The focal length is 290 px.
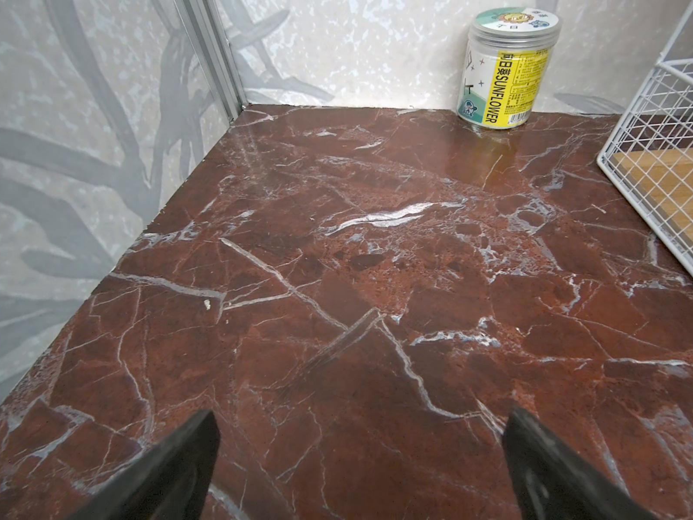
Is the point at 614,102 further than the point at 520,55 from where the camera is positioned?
Yes

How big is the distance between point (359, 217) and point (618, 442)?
210mm

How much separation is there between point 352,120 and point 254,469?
0.338 m

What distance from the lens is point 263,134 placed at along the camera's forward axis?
0.357m

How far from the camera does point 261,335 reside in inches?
7.88

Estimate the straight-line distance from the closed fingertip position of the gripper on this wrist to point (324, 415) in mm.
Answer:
80

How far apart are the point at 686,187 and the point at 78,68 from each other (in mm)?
519

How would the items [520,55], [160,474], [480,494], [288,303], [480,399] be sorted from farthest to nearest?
[520,55], [288,303], [480,399], [480,494], [160,474]

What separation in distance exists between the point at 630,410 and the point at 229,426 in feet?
0.724

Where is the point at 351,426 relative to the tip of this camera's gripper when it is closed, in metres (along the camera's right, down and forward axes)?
(-0.001, 0.036, 0.066)

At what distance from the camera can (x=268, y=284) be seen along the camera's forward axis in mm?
224

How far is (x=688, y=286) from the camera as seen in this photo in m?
0.188

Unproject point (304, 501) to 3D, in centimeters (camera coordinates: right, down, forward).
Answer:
(-2.0, 11.1, 14.4)

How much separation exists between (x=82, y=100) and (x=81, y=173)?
0.060 m

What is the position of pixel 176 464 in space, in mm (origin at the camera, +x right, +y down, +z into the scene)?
(-44, 50, 78)

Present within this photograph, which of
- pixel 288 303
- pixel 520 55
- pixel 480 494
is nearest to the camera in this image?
pixel 480 494

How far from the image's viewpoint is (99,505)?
0.063 m

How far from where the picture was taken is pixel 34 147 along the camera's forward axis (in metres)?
0.239

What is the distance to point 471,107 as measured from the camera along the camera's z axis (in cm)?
32.1

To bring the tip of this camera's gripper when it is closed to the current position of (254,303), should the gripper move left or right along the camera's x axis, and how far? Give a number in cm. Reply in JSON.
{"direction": "left", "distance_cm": 7.1}

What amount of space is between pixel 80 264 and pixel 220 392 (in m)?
0.206

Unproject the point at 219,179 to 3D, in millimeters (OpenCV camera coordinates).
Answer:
(-131, -78, 311)

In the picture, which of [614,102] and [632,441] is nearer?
[632,441]

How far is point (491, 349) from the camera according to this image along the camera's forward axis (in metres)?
0.178

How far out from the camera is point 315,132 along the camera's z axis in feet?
1.150

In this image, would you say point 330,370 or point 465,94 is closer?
point 330,370

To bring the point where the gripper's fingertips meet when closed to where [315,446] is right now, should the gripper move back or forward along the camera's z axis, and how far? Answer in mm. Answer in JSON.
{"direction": "forward", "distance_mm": 62}
